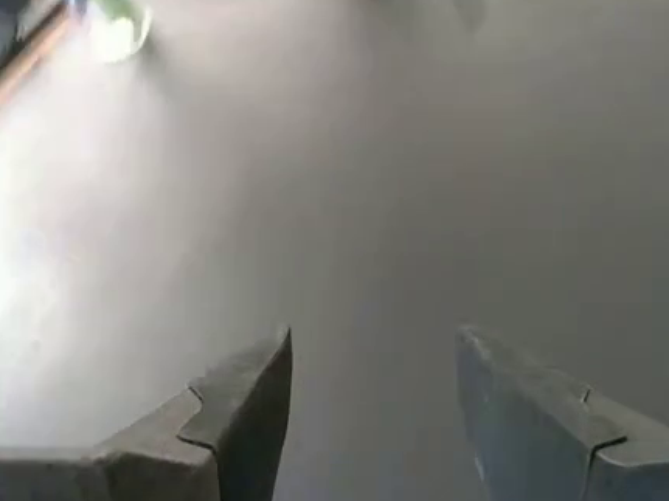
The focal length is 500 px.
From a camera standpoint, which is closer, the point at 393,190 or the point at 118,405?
the point at 118,405

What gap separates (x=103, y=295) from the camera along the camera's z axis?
29.3 centimetres

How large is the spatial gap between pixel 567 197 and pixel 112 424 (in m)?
0.248

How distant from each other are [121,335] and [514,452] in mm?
241

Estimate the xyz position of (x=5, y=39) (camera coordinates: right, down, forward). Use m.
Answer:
(-0.375, -0.241, 0.572)

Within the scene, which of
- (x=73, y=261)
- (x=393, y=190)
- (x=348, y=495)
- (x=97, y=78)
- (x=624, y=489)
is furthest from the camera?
(x=97, y=78)

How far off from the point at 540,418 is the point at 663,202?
21.0 centimetres

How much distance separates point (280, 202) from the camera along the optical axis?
29.9 cm

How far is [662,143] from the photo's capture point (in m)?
0.252

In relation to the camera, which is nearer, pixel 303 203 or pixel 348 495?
pixel 348 495

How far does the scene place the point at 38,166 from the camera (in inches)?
15.60

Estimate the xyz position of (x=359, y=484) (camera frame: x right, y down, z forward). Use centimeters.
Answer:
(1.0, 9.2, 19.5)

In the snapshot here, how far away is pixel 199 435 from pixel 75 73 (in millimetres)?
510

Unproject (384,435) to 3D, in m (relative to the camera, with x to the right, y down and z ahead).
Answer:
(0.020, 0.076, 0.204)

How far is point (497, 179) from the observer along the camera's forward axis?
26.7cm

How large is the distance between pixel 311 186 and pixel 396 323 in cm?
10.7

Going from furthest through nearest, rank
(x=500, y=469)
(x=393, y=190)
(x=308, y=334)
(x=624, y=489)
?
1. (x=393, y=190)
2. (x=308, y=334)
3. (x=500, y=469)
4. (x=624, y=489)

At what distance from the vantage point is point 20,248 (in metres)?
0.339

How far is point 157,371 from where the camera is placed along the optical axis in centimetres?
25.2

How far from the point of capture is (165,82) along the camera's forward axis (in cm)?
41.8

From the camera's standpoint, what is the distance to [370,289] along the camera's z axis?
24.7 cm

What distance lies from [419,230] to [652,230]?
105 millimetres

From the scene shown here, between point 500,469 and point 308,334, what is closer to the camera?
point 500,469
